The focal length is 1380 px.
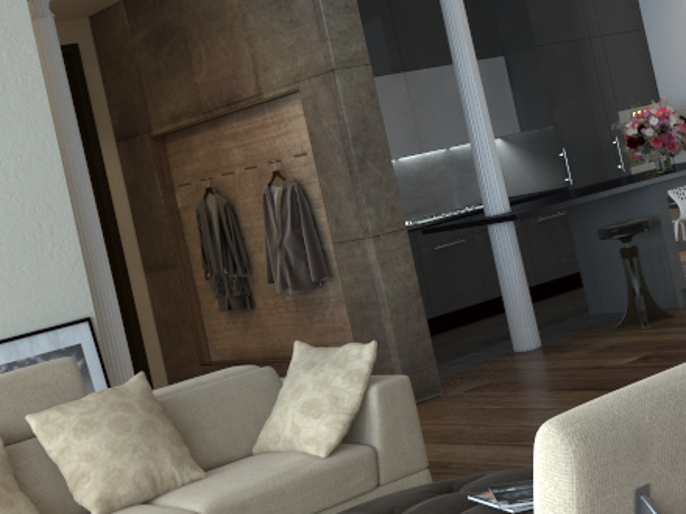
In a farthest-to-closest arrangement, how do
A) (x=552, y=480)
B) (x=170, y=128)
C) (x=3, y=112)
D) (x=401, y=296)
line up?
1. (x=170, y=128)
2. (x=401, y=296)
3. (x=3, y=112)
4. (x=552, y=480)

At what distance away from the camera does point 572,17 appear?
12417 mm

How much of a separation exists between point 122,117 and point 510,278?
317 centimetres

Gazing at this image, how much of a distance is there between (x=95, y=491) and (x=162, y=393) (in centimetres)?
70

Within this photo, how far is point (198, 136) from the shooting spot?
968cm

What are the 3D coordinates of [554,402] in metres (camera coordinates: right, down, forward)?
(1.12, 0.77, 7.31)

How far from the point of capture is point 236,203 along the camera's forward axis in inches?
373

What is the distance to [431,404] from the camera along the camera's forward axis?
8134 mm

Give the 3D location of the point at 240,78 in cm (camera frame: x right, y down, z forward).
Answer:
(-66, -115, 890)

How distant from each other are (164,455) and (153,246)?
17.0ft

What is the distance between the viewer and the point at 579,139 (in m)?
12.3

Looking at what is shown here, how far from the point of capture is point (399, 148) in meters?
11.7

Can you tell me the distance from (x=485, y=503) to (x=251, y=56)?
5.20m

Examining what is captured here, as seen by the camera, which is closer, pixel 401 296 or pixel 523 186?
pixel 401 296

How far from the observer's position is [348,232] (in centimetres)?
830

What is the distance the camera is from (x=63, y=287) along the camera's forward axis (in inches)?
277

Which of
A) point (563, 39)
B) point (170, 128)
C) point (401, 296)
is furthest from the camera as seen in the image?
point (563, 39)

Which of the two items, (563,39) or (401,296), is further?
(563,39)

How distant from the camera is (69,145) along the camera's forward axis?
7.55m

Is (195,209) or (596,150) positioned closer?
(195,209)

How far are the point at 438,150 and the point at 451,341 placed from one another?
2.22 m

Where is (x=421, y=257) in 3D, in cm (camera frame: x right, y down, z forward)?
(64, 0, 1120)

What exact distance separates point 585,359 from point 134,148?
379 centimetres
